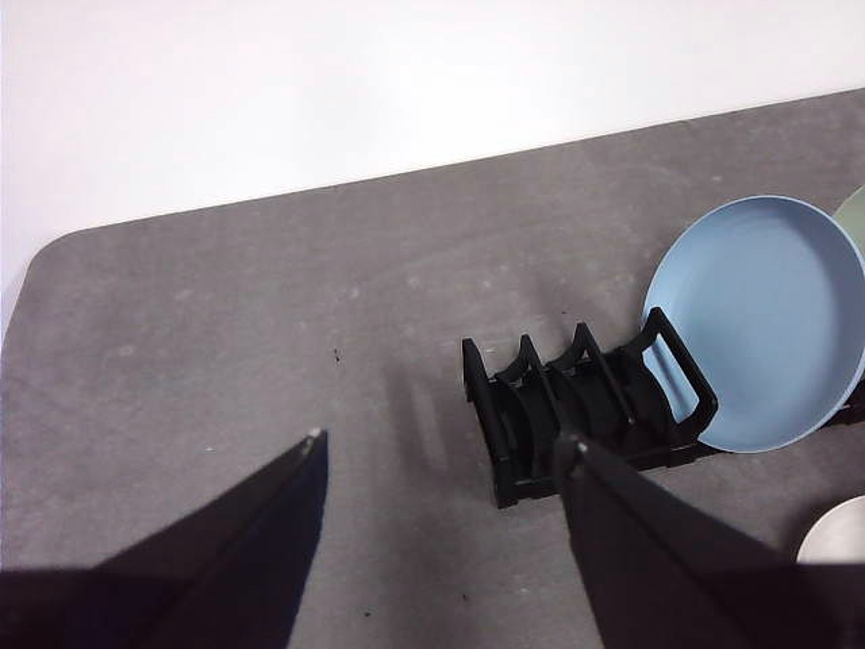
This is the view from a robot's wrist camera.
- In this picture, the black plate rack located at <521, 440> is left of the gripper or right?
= right
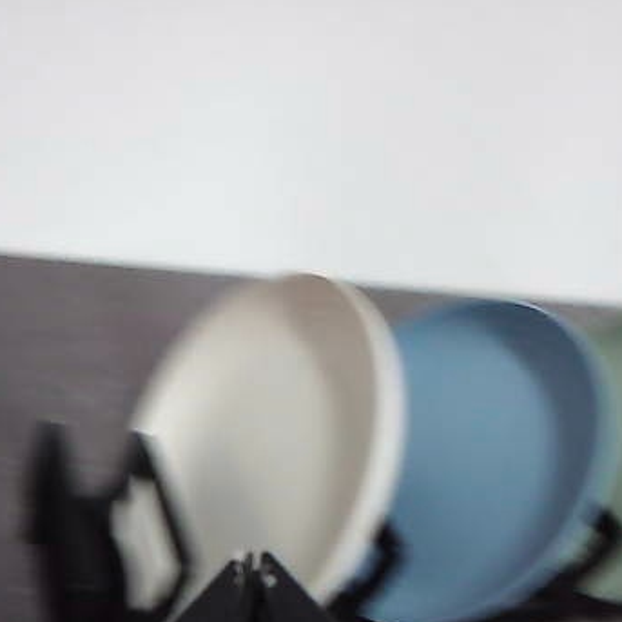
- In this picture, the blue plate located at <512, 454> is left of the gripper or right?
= right
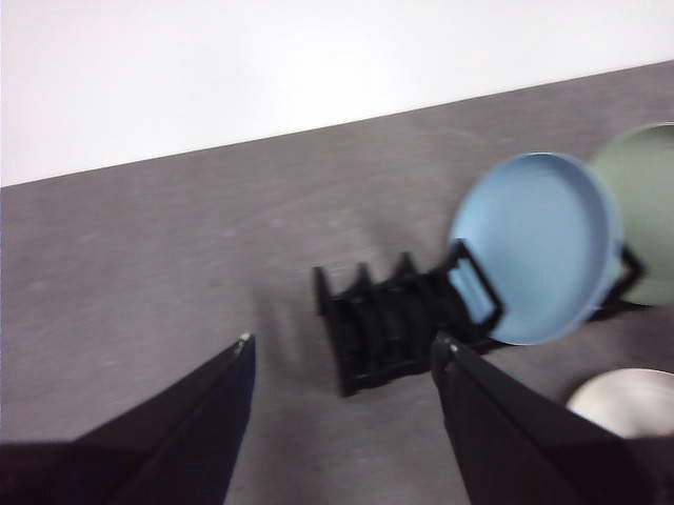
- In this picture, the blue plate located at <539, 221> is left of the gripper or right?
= right
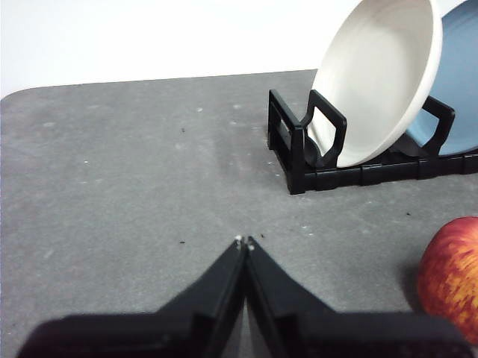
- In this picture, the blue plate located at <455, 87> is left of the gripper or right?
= right
